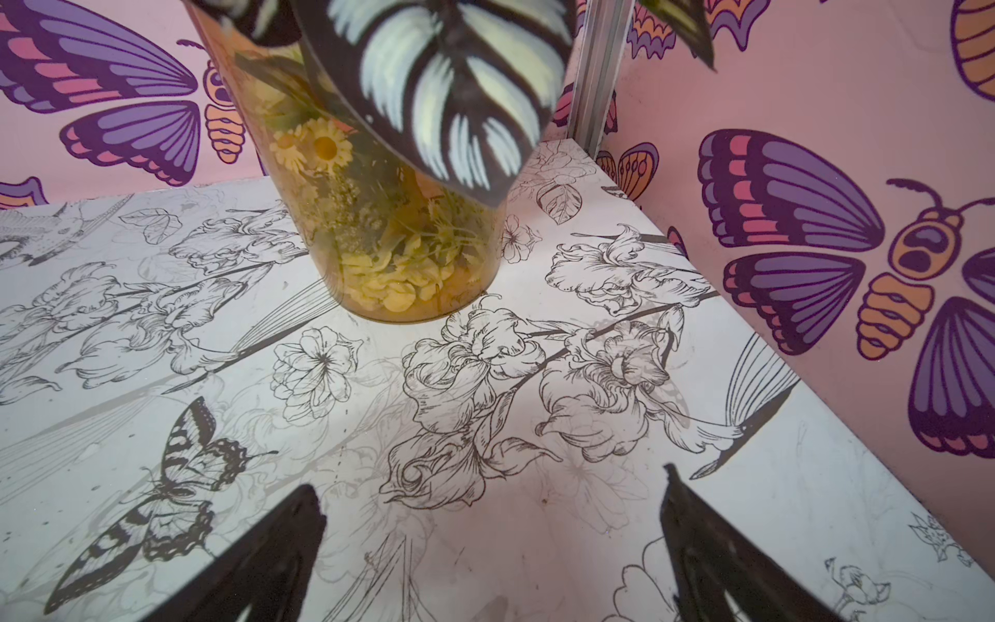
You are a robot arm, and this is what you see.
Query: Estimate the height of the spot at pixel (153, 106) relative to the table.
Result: 5.9 centimetres
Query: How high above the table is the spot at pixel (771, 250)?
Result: 1.9 centimetres
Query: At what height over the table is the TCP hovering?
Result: 8.7 centimetres
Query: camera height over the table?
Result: 19.1 centimetres
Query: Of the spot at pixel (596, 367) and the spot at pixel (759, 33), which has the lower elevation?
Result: the spot at pixel (596, 367)
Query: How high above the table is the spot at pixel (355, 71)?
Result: 16.8 centimetres
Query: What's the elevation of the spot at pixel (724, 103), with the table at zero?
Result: 8.6 centimetres
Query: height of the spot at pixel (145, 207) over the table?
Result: 0.0 centimetres
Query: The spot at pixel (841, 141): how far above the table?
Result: 9.7 centimetres
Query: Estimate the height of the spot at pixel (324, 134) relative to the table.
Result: 11.9 centimetres
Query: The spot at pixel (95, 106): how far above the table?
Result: 6.3 centimetres
